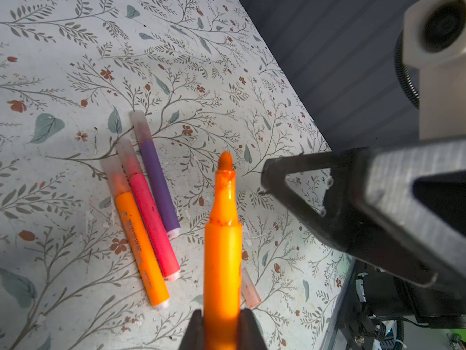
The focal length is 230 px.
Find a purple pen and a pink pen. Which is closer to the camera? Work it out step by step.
Purple pen: pixel (142, 130), depth ≈ 24.2 cm
Pink pen: pixel (164, 254), depth ≈ 20.4 cm
Depths: 20.4 < 24.2
Answer: pink pen
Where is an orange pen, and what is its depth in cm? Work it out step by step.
Position in the image: (224, 228)
Edge pixels: (204, 273), (240, 273)
Span in pixels = 240 - 204 = 36 px
Physical span ≈ 1.3 cm
Distance = focal length × physical span / span in pixels = 230 × 1.3 / 36 = 8.3 cm
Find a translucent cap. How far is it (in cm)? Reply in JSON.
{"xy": [124, 146], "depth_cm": 22.5}
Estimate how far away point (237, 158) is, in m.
0.339
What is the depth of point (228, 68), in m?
0.426
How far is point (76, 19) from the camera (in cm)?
26.1
